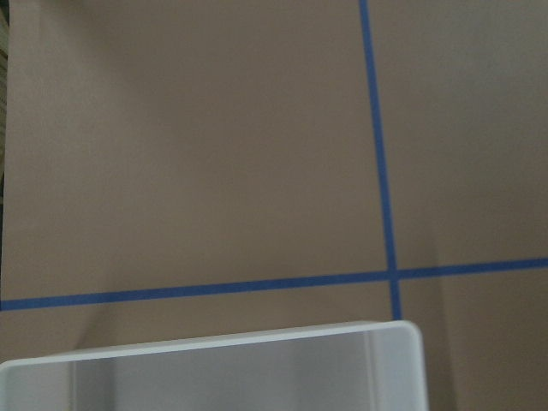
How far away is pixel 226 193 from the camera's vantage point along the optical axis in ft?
1.398

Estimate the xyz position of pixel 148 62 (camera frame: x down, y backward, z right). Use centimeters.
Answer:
(-16.1, -44.1, -13.9)

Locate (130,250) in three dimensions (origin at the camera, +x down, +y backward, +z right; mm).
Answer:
(44, -414, -150)

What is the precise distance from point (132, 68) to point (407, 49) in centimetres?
30.9

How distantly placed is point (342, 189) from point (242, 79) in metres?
0.165

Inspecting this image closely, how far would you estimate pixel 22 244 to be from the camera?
410 mm

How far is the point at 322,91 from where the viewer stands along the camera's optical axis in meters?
0.444

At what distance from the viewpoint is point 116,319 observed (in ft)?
1.328

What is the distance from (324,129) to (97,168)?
248mm

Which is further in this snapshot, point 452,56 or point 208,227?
point 452,56

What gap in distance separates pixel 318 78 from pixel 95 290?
12.93 inches

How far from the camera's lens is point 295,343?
402 millimetres

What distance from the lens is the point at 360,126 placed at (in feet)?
1.444

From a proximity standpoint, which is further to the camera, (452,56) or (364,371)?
(452,56)

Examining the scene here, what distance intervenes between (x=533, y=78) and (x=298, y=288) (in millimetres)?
359

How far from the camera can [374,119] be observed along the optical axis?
1.448 ft

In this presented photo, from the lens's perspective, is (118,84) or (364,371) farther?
(118,84)

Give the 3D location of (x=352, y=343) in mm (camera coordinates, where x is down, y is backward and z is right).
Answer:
(138, -404, 79)

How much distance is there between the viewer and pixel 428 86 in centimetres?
44.9

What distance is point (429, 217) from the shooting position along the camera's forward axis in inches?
16.93

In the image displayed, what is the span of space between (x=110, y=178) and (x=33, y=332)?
173 mm
